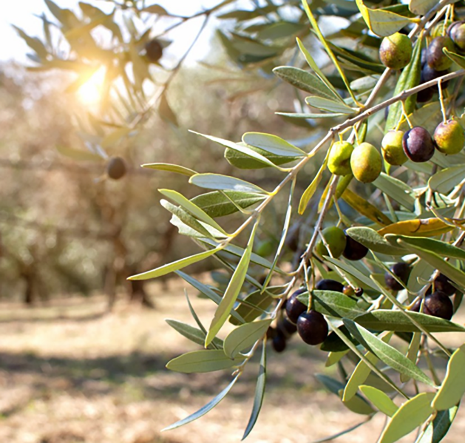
**What depth does the camera see the dark purple olive @ (418,144) at?**
About 15.3 inches

**What depth does the camera see the yellowing leaf @ (418,227) at?**
About 15.3 inches

**What depth does the camera see the olive stem @ (441,102) at?**
About 15.0 inches

